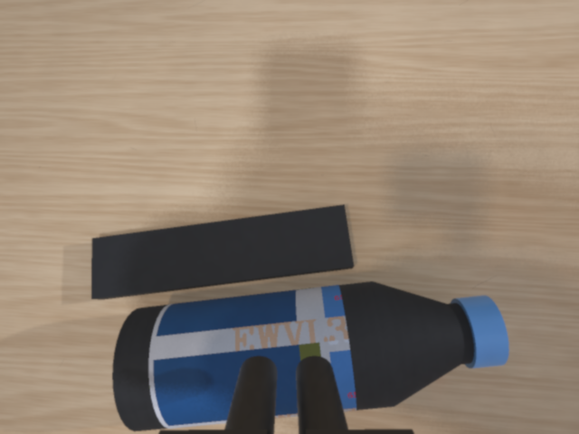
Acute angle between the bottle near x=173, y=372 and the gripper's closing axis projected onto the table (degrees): 6°
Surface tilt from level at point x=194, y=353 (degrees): 12°
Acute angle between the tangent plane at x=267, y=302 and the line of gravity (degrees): 33°
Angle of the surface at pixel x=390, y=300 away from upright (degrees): 42°
